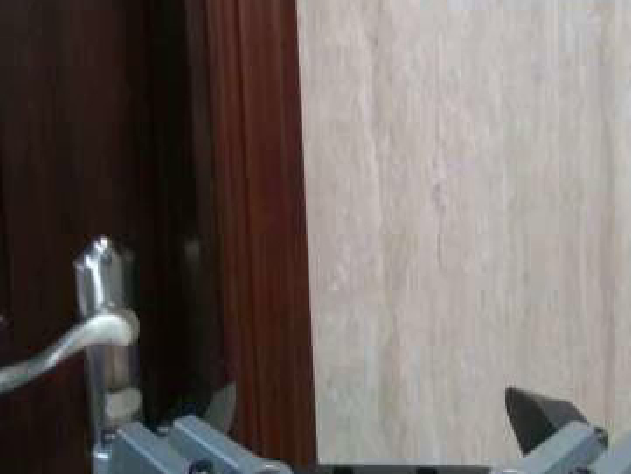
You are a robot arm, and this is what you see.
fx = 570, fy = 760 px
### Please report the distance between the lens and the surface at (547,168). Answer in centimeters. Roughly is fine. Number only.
58

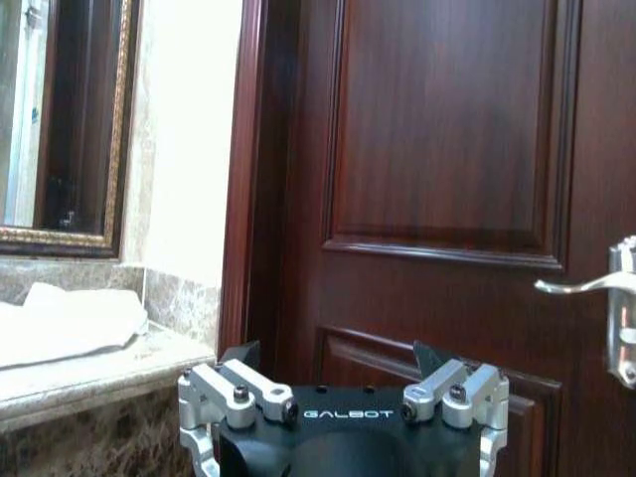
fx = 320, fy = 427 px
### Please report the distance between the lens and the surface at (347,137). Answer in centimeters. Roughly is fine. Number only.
70

